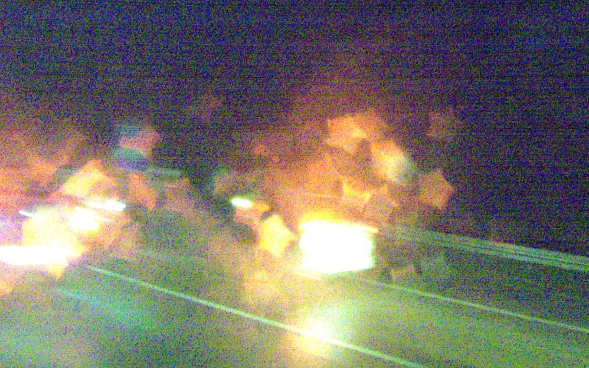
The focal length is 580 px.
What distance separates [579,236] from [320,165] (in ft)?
33.2

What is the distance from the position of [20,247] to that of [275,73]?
2996cm

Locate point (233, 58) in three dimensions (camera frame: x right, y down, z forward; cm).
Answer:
(-326, -661, 3210)

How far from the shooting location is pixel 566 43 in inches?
42.8

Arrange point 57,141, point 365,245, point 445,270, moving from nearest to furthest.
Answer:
point 365,245 → point 445,270 → point 57,141

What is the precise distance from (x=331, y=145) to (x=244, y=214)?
1354 cm

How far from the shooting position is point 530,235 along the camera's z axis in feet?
55.3

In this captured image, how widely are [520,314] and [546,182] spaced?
1265 centimetres

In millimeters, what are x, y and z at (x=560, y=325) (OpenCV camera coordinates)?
(3807, 1951, 8031)

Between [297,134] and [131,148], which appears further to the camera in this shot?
[297,134]

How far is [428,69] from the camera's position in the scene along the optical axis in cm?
2032

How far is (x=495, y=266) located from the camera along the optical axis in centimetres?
1247

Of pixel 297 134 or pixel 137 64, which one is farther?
pixel 297 134

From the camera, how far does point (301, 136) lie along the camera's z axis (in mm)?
25135

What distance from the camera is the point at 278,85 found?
33.8 meters

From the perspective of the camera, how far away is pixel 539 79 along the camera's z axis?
1.34 meters

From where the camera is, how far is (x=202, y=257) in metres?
8.81

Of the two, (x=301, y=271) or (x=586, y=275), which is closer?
(x=301, y=271)

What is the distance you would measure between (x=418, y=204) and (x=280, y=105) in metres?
13.7

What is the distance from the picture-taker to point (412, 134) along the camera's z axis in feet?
68.2

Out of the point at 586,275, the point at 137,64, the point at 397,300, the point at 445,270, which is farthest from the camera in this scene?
the point at 137,64

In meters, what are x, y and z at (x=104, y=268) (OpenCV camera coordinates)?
(-1.55, 0.67, 4.96)

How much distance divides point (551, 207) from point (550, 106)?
12.4 ft
